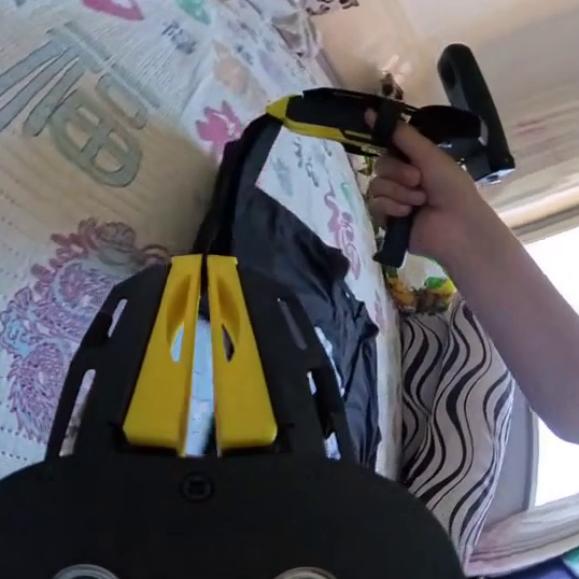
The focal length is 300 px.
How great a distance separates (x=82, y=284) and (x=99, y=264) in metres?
0.022

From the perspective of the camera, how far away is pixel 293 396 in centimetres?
7.5

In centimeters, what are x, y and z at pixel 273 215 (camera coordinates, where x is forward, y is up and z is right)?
(45.8, 11.1, -2.2)

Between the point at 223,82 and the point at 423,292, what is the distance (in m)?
1.087

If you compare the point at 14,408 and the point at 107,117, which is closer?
the point at 14,408

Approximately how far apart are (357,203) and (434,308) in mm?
576

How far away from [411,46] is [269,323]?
2110mm

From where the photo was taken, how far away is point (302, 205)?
1.921ft

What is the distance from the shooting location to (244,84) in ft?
1.629

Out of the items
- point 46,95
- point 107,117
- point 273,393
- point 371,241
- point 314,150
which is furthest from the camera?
point 371,241

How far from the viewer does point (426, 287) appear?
3.808 feet

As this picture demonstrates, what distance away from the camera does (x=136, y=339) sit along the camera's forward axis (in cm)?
7.7

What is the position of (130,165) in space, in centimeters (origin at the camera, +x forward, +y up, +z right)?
(23.0, 11.1, -13.9)

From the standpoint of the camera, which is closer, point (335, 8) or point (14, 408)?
point (14, 408)

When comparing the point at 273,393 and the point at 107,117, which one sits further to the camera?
the point at 107,117

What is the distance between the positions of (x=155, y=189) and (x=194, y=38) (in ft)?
1.130

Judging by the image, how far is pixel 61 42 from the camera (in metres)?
0.162

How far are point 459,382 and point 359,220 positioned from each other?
648 millimetres

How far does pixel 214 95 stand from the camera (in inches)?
15.26

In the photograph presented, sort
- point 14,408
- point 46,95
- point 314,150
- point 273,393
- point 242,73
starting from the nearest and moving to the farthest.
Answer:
1. point 273,393
2. point 14,408
3. point 46,95
4. point 242,73
5. point 314,150

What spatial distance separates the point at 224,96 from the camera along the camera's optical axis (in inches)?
16.25

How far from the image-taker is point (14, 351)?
12.7 cm

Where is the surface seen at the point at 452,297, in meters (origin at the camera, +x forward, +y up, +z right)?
(1.198, -0.047, 0.675)
